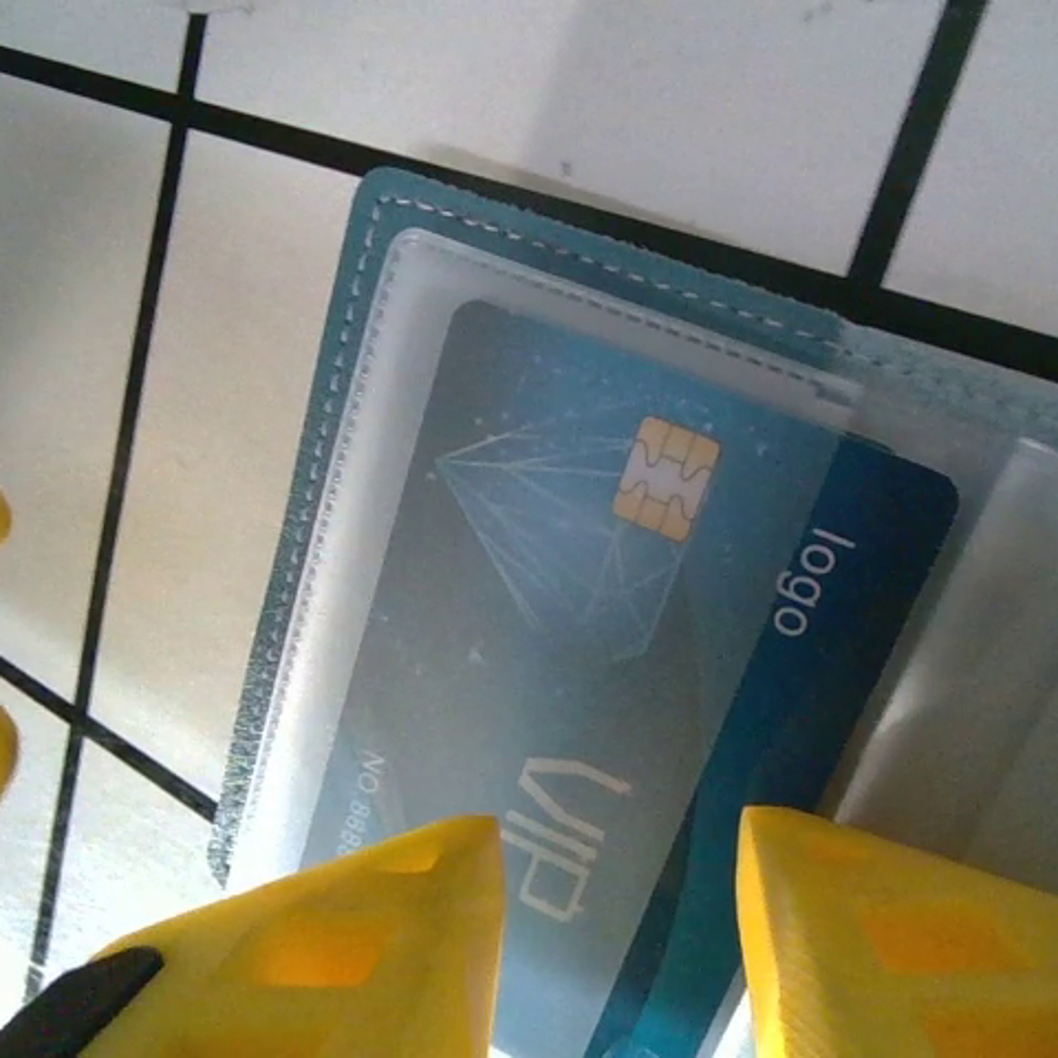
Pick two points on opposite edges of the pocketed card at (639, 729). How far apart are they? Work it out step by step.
Actual size ≈ 5.7 cm
Edges: (367, 624), (815, 797)
Size in pixels = sqrt((815 - 367)^2 + (797 - 624)^2) = 480 px
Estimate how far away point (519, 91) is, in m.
0.101
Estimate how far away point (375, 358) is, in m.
0.104
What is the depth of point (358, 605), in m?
0.109
